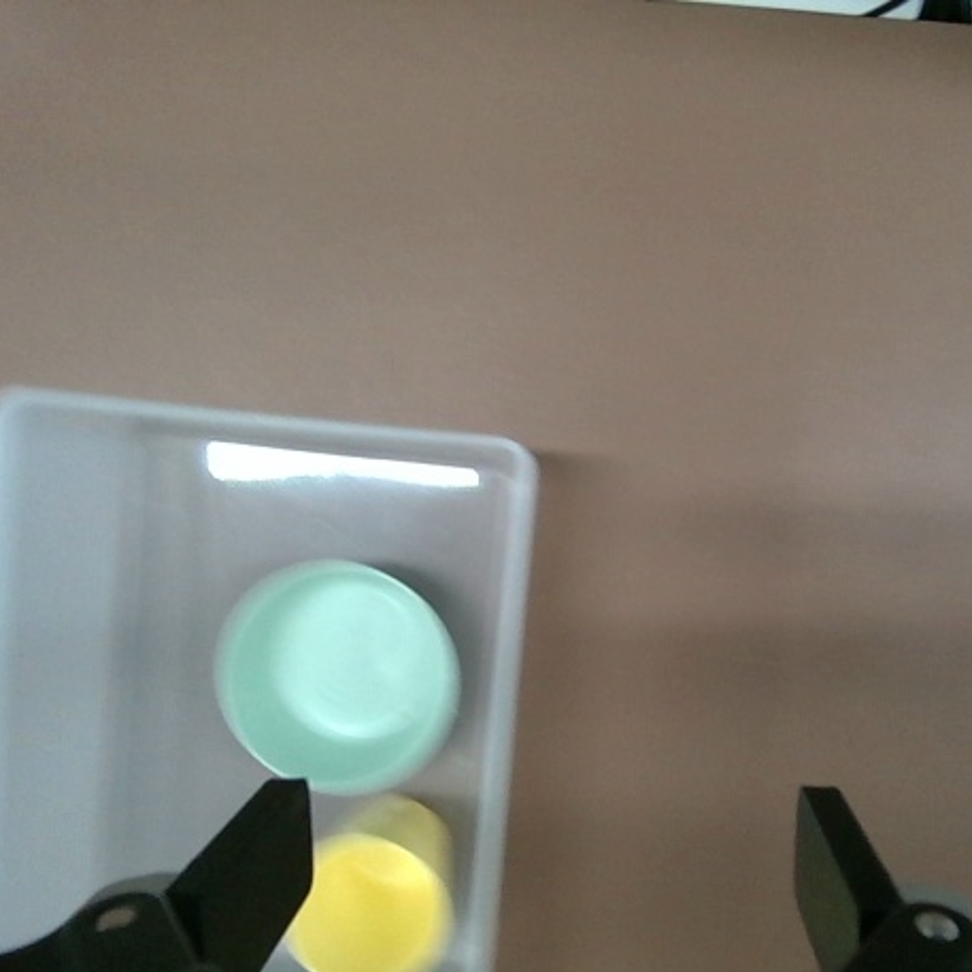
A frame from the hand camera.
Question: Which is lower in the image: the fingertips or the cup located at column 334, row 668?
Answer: the fingertips

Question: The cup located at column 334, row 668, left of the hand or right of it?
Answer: left

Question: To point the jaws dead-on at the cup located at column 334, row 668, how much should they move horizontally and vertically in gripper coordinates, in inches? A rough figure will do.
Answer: left 6 / down 2

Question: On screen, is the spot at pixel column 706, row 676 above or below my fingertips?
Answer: above

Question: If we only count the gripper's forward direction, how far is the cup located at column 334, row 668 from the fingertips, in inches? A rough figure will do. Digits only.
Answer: 12

